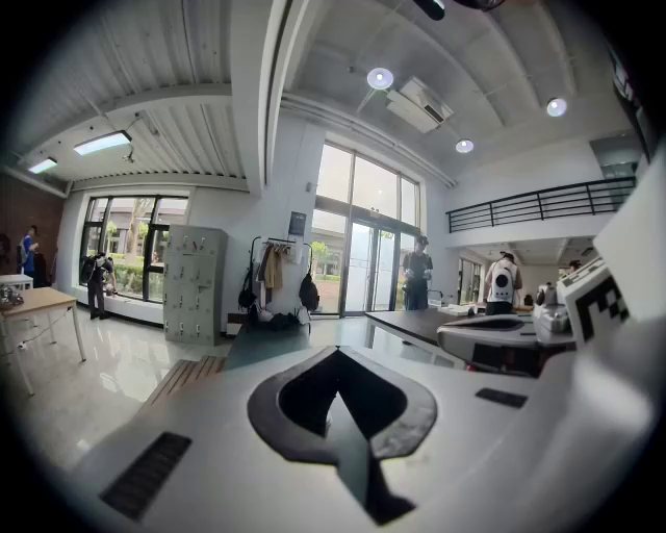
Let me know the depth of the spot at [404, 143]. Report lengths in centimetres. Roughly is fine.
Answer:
Around 351 cm.
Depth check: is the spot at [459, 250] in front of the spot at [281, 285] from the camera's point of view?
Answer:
No.
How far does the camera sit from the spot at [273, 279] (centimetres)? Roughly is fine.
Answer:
Around 228 cm.
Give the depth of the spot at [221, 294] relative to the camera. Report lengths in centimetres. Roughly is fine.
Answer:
Around 224 cm.
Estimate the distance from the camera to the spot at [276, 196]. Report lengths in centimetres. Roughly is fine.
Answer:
Around 264 cm.
